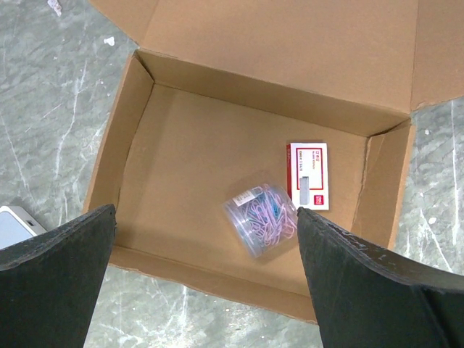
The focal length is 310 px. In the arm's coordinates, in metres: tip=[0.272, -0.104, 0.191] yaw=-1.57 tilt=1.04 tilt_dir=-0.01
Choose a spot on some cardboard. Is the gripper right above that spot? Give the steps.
Cardboard: pixel (254, 76)
Going straight down, the gripper lands at: (209, 218)
Gap right in the picture ~ 0.039 m
Gap up in the picture ~ 0.126 m
Picture right, in the arm's axes = (cos(yaw), sin(yaw)) = (cos(-1.57), sin(-1.57)) = (0.001, -1.000)
Picture up, in the arm's axes = (-sin(yaw), cos(yaw)) = (1.000, 0.001)
Move = gap right * picture right + gap up * picture up = 0.039 * (0.001, -1.000) + 0.126 * (1.000, 0.001) = (0.126, -0.039) m
New position = tip + move = (0.272, -0.104) + (0.126, -0.039) = (0.398, -0.143) m
Distance to move = sqrt(0.126**2 + (-0.039)**2) = 0.132 m
Lined up (within 0.02 m)? 0.132 >= 0.02, so no
